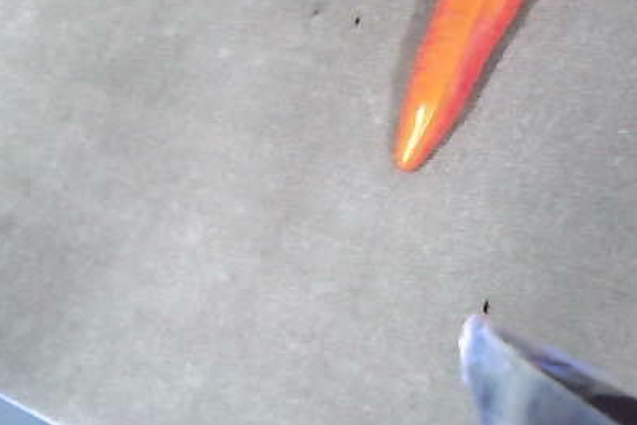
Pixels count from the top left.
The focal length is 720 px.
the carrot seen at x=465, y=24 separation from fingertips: 25 centimeters
